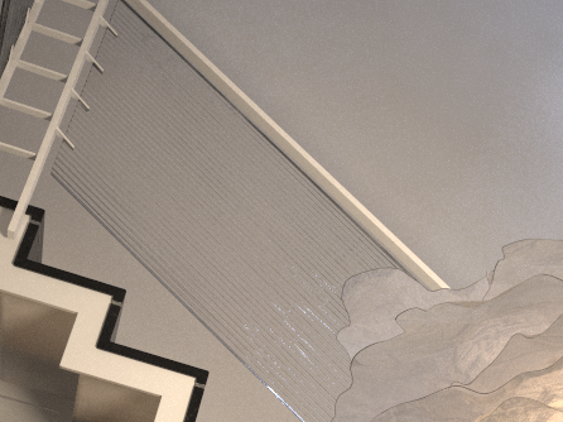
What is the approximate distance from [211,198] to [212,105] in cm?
34

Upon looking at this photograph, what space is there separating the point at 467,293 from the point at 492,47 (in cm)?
395

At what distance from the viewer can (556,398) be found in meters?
1.58

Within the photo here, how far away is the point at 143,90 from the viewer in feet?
11.7

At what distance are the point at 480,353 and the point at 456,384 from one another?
0.21ft

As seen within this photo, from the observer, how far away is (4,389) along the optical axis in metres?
3.94

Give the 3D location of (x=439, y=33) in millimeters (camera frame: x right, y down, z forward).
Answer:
(732, -812, 5227)

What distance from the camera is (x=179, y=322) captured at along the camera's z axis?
423cm

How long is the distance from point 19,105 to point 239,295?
87 centimetres

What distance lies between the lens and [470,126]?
5.00 meters

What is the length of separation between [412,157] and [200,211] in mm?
1690

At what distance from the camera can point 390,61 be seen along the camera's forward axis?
200 inches

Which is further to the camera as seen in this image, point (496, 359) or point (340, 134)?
point (340, 134)

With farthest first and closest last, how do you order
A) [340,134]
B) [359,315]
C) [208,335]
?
[340,134]
[208,335]
[359,315]

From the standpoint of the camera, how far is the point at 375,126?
16.0ft

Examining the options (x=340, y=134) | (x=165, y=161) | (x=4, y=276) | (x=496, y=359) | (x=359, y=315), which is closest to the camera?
(x=496, y=359)

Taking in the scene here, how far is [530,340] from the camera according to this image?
1.40 metres

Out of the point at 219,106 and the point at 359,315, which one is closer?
the point at 359,315

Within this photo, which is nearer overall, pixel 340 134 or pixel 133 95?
pixel 133 95

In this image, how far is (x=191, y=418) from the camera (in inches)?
122

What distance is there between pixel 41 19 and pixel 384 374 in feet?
11.7

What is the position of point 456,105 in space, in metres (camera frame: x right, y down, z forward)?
(0.78, -0.47, 5.04)

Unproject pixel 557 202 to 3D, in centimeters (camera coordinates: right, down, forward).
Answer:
(122, -4, 491)
